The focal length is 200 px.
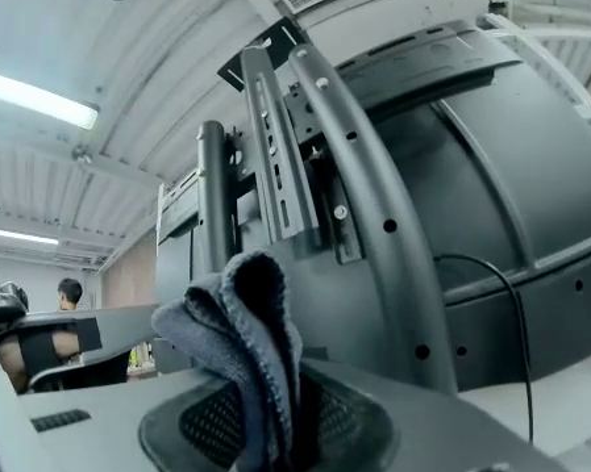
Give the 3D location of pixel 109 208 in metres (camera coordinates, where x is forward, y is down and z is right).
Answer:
(2.398, -0.536, -2.900)

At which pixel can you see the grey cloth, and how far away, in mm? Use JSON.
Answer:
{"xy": [240, 324], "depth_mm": 66}

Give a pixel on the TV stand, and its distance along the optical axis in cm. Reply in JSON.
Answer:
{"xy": [373, 214], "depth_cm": 15.7}

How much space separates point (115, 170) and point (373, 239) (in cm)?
271.0

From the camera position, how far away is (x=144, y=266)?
2.489 meters

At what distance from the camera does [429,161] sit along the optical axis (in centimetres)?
25.6

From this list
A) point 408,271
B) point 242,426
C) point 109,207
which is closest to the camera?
point 242,426

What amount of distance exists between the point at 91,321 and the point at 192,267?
427 millimetres

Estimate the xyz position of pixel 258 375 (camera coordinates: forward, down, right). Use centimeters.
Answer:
(6.8, 5.7, -1.4)

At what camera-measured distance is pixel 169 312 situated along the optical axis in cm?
7.8

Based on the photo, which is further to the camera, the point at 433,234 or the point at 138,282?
the point at 138,282

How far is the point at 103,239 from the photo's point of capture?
2967 millimetres

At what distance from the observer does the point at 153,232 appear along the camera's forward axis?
2.542 meters

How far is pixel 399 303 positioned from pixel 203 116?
2.162 meters

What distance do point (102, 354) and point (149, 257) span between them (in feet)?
10.248

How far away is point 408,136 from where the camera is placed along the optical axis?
27.8 centimetres

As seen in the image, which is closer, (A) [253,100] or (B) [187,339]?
(B) [187,339]

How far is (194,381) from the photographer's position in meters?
0.061

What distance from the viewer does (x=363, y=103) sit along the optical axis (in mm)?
231
